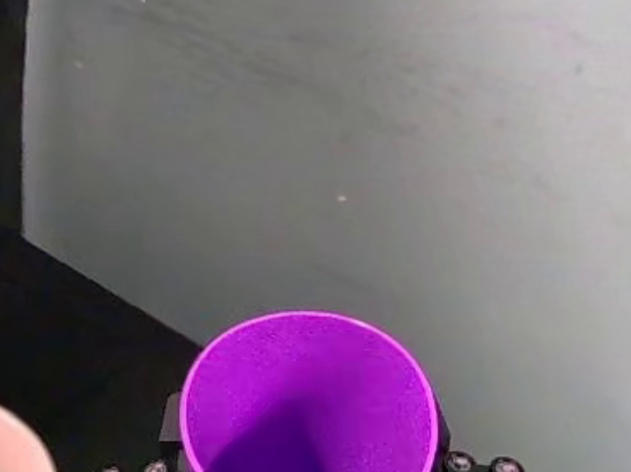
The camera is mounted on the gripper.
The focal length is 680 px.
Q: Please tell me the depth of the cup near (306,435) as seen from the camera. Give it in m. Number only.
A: 0.168
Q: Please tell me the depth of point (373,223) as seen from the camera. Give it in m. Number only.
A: 0.760
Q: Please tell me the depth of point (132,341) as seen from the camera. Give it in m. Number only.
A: 0.495
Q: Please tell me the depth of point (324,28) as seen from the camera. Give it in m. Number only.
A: 0.721
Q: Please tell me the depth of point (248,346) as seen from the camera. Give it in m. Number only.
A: 0.155
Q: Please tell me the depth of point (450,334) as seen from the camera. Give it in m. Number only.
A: 0.761
